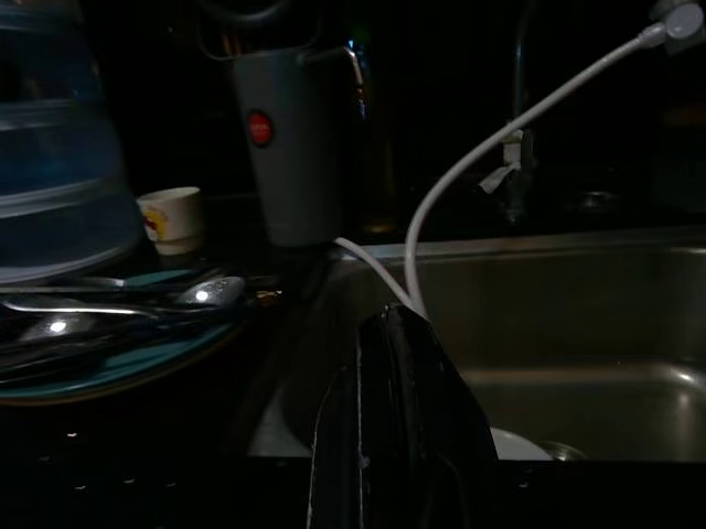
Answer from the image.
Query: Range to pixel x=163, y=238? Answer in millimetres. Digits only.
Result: 625
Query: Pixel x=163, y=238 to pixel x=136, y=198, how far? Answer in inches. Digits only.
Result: 3.9
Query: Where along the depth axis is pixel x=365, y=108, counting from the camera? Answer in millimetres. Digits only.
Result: 581
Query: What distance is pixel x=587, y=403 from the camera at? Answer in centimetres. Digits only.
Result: 57.5
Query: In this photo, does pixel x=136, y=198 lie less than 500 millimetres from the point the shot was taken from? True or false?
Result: False
